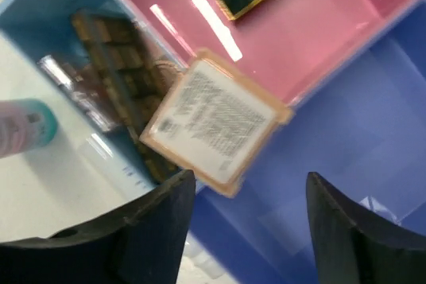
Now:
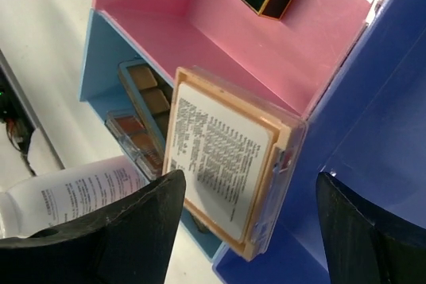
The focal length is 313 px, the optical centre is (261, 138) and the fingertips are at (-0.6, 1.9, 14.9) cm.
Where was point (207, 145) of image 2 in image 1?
[215, 112]
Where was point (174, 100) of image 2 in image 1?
[184, 70]
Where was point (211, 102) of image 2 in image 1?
[230, 81]
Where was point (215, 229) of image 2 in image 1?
[199, 174]
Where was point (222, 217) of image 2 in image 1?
[213, 166]
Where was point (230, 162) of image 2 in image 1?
[234, 127]
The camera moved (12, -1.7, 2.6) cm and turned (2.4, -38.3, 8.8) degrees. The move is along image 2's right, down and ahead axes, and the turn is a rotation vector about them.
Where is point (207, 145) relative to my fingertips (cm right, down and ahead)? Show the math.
In image 1: (215, 112)
Lens distortion: small
Without the rotation = (215, 112) rotated by (-2.4, 38.3, -8.8) degrees = (437, 113)
Parallax in x = 437 - 207 = 230 px
Pixels from centre = 437 - 261 = 176 px
Depth = (focal length × move right - pixels from centre × move ahead) / parallax = (313 × 12 - 176 × 2.6) / 230 = (3756 - 457.6) / 230 = 3298.4 / 230 = 14.3 cm
Right of the camera = (x - centre x) × depth / focal length = (207 - 261) × 14.3 / 313 = -2.5 cm
Down from the camera = (y - centre y) × depth / focal length = (145 - 138) × 14.3 / 313 = 0.3 cm
From the fingertips = (right, down, depth) - fingertips = (-2.5, 0.3, 14.3) - (-0.6, 1.9, 14.9) = (-1.9, -1.6, -0.6) cm
Would closing now pinch that exact spot? maybe
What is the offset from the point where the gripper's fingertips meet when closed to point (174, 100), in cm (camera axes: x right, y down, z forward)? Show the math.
In image 1: (184, 70)
Lens distortion: small
Without the rotation = (184, 70) rotated by (-2.4, 38.3, -8.8) degrees = (393, 77)
Parallax in x = 393 - 174 = 219 px
Pixels from centre = 393 - 261 = 132 px
Depth = (focal length × move right - pixels from centre × move ahead) / parallax = (313 × 12 - 132 × 2.6) / 219 = (3756 - 343.2) / 219 = 3412.8 / 219 = 15.6 cm
Right of the camera = (x - centre x) × depth / focal length = (174 - 261) × 15.6 / 313 = -4.3 cm
Down from the camera = (y - centre y) × depth / focal length = (100 - 138) × 15.6 / 313 = -1.9 cm
From the fingertips = (right, down, depth) - fingertips = (-4.3, -1.9, 15.6) - (-0.6, 1.9, 14.9) = (-3.7, -3.8, 0.7) cm
Would closing now pinch that exact spot? no
